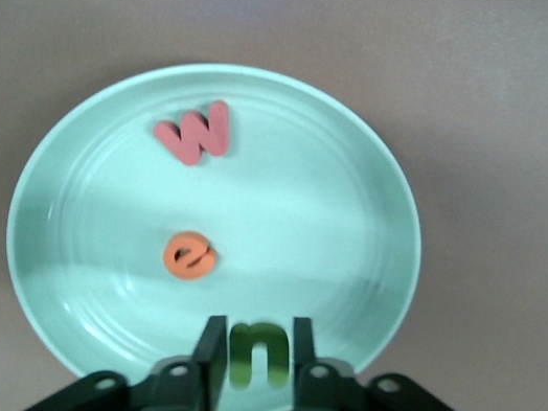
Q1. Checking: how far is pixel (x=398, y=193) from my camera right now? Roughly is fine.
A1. About 19 cm.

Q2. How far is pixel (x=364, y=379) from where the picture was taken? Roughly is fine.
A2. Roughly 26 cm.

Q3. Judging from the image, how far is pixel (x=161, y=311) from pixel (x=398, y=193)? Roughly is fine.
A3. roughly 14 cm

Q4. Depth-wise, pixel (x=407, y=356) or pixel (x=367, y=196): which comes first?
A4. Pixel (x=367, y=196) is closer.

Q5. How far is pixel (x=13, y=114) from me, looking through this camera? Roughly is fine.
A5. Somewhere near 19 cm.

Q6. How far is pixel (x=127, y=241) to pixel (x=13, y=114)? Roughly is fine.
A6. Roughly 8 cm.

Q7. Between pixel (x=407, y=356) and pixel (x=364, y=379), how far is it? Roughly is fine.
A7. roughly 3 cm

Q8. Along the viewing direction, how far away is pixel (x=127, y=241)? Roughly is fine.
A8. It's roughly 21 cm from the lens.

